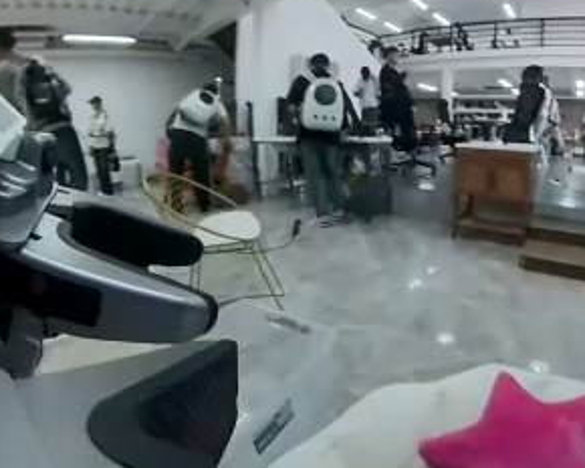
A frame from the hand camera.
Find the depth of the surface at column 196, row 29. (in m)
About 4.68 m.

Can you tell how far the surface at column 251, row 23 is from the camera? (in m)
About 3.97 m.

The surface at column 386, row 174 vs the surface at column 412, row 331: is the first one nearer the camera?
Nope.

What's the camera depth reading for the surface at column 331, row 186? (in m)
About 2.83 m.

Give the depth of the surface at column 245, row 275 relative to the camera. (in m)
About 2.10 m.

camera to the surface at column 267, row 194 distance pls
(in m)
About 4.26 m.

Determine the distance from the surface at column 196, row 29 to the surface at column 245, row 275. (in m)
About 4.59 m.

